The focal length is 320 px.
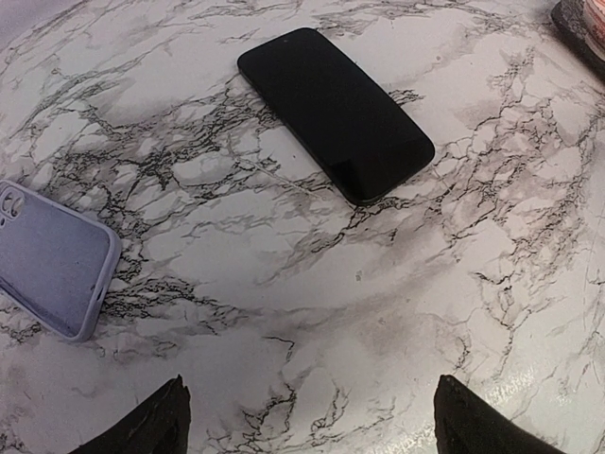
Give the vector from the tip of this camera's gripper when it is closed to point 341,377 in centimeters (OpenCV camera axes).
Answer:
(1.7, 2.4, 6.5)

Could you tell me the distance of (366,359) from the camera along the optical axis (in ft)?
0.527

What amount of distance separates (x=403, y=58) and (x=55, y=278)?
30.5 cm

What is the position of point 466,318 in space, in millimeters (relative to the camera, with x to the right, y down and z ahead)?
(93, 50, 168)

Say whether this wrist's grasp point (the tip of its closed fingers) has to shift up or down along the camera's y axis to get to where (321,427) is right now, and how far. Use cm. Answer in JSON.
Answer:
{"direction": "down", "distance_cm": 5.1}

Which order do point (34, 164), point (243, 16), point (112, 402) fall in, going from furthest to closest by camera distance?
point (243, 16)
point (34, 164)
point (112, 402)

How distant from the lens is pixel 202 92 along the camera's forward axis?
20.9cm

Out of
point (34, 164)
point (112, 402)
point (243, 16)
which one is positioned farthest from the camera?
point (243, 16)

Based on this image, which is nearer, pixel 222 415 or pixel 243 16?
pixel 222 415

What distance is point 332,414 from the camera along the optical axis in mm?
151

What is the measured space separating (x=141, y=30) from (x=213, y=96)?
5.27 inches

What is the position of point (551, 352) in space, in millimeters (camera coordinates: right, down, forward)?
(164, 80, 161)

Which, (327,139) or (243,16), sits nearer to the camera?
(327,139)

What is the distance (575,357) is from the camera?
16.0cm

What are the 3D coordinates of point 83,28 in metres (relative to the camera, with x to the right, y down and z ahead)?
(-0.247, -0.225, 0.240)

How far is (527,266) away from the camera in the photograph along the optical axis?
0.179 m

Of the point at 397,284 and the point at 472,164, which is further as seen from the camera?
the point at 472,164

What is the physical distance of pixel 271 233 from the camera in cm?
18.0

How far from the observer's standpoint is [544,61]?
0.246 m

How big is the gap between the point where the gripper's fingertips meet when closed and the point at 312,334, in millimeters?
71

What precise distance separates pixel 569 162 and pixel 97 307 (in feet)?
1.210

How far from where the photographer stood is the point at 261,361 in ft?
0.521

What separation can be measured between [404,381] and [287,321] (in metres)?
0.073

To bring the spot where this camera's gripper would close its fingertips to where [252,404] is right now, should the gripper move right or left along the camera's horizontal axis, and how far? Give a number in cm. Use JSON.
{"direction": "left", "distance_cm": 3.1}

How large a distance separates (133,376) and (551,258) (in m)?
0.282

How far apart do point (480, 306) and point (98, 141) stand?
0.285m

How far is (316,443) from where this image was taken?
0.480 feet
